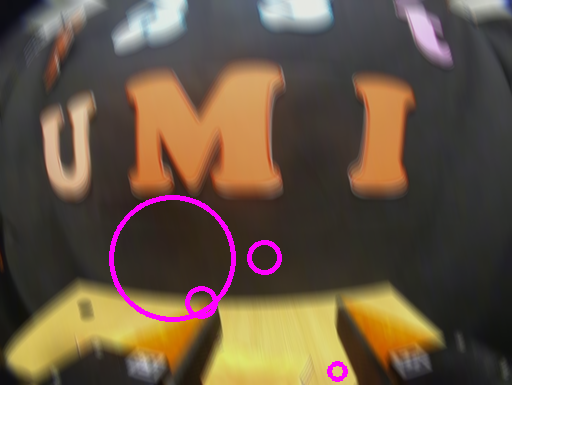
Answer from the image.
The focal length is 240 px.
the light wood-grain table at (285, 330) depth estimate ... 19 in.
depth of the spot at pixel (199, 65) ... 17 in.
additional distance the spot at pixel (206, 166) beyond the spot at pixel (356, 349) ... 16 in.
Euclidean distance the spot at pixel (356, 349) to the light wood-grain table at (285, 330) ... 20 in.
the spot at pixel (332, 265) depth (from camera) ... 22 in.
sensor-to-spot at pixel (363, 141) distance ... 19 in.
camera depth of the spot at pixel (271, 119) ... 18 in.
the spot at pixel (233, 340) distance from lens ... 18 in.
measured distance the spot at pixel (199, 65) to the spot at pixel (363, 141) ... 16 in.
